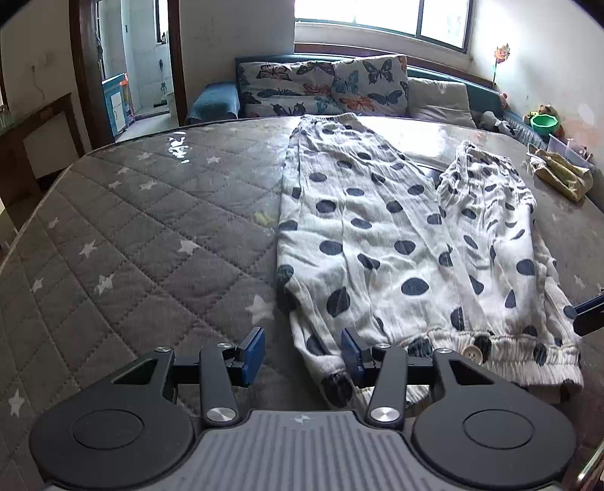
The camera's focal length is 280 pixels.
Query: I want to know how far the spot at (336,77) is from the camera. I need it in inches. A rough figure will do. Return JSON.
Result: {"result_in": 58}
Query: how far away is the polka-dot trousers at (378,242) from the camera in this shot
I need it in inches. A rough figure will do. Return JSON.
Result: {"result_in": 10}
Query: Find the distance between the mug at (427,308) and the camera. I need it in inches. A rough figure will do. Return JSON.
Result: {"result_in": null}
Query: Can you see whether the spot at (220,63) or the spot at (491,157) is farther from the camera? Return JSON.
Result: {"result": "spot at (220,63)"}
